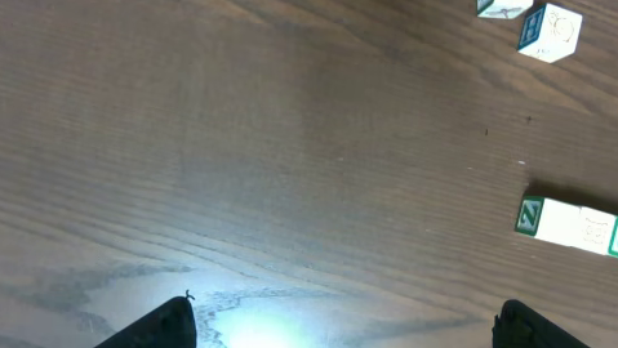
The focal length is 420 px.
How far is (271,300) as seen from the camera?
0.308 m

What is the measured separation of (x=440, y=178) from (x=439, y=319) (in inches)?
4.29

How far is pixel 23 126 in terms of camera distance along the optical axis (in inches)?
11.78

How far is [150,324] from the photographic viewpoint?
0.081 meters

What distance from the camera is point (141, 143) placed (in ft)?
0.996

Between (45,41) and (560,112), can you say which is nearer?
(45,41)

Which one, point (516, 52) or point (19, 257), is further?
point (516, 52)

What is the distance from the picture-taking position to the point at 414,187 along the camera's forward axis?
31.4 cm

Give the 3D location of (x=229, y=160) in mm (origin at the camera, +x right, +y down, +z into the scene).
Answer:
(-56, -10, 307)

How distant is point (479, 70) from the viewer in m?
0.317

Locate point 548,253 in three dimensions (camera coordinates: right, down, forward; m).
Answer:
(0.193, 0.064, 0.321)

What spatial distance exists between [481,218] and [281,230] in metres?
0.155

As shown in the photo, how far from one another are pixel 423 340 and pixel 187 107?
0.811 feet

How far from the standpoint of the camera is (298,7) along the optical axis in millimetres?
310

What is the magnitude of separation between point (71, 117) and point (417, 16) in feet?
0.850

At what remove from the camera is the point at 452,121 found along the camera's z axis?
0.316m

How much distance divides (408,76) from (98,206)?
241 mm

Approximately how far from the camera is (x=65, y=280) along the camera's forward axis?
30.1cm

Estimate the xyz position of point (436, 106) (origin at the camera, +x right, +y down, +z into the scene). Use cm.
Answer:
(9.9, -5.2, 31.6)

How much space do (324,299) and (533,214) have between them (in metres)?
0.168
